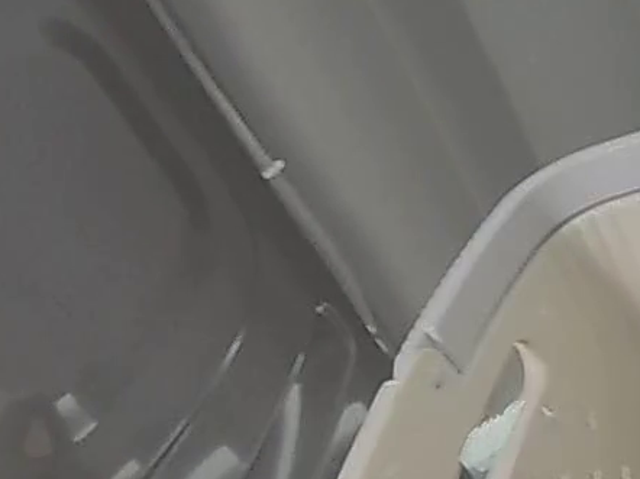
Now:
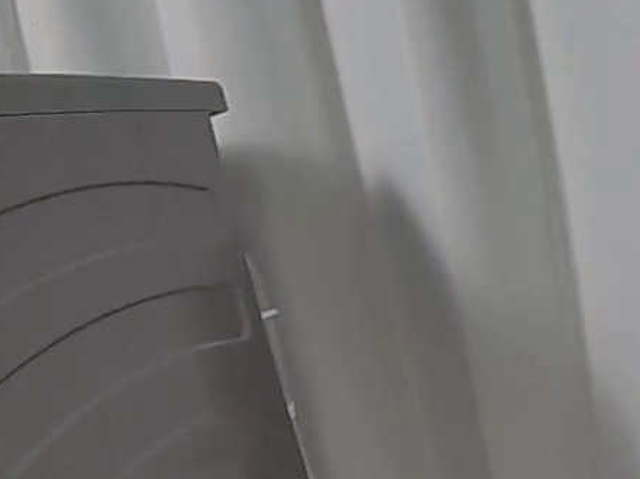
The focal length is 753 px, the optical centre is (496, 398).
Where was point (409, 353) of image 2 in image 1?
out of view
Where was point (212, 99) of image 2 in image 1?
out of view
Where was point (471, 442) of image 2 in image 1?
out of view
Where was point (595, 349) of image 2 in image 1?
out of view
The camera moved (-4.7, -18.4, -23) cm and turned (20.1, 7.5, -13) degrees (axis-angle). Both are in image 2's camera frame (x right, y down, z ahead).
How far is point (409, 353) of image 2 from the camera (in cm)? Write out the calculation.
In image 1: out of view, so can't triangulate
Depth by eye ≈ 86.4 cm
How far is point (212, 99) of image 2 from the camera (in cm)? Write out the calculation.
In image 1: out of view, so can't triangulate
Depth by eye ≈ 60.9 cm
